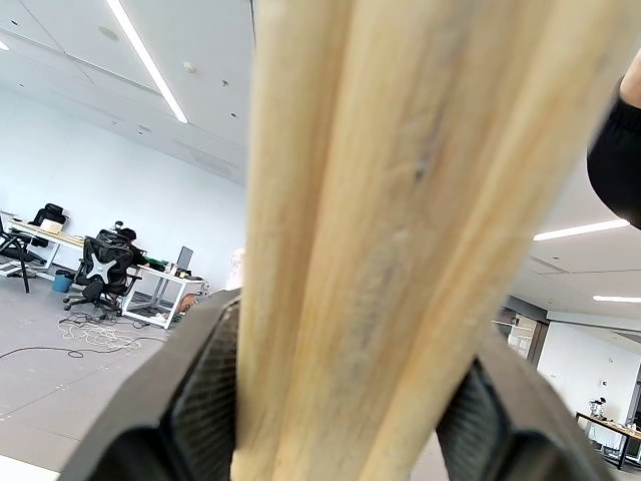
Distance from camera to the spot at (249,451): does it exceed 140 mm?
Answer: No
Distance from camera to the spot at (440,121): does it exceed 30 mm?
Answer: Yes
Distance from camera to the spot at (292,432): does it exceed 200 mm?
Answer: No
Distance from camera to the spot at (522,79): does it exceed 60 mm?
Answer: No
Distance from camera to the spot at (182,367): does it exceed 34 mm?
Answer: Yes
